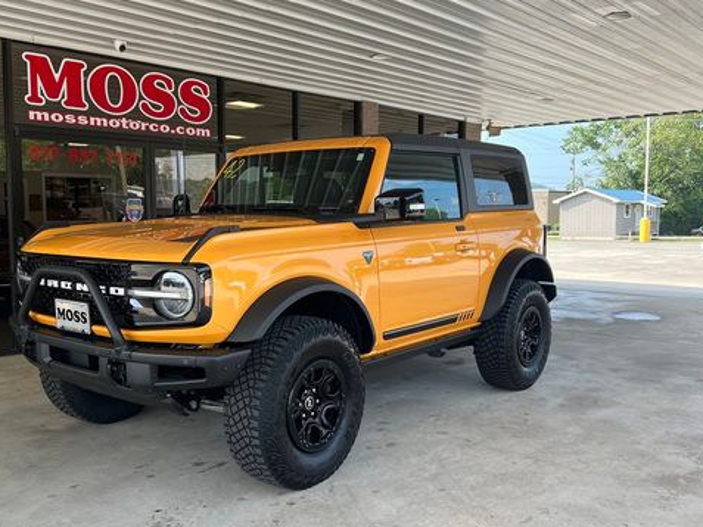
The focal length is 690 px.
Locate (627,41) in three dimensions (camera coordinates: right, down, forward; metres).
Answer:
(3.14, -2.54, 8.10)

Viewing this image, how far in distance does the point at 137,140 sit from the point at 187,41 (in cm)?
130

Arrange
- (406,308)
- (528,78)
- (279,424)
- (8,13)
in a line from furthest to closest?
1. (528,78)
2. (8,13)
3. (406,308)
4. (279,424)

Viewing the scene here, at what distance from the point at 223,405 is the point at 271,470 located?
39 centimetres

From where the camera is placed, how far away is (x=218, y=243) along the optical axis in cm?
311

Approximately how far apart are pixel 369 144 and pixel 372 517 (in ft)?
7.23

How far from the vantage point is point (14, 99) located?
655 cm

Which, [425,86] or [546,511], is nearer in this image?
[546,511]

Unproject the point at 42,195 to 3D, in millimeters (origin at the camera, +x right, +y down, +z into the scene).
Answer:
(-3217, -712, 6959)

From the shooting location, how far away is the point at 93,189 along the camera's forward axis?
7.54 metres

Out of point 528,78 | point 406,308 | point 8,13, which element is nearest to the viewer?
point 406,308

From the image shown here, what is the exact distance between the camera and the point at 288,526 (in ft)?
10.1

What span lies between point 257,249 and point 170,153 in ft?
17.3

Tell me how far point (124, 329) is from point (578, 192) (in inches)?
1411

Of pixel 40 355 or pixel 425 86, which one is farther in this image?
pixel 425 86

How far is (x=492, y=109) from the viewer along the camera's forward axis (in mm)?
12775

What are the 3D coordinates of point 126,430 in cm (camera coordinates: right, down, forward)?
(-146, 108, 433)

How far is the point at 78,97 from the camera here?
23.2 ft

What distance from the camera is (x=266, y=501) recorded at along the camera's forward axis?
334cm

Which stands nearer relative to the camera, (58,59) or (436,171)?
(436,171)

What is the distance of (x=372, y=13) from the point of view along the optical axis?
659 centimetres

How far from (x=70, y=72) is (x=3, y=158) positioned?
116cm

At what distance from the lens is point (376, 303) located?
12.9ft
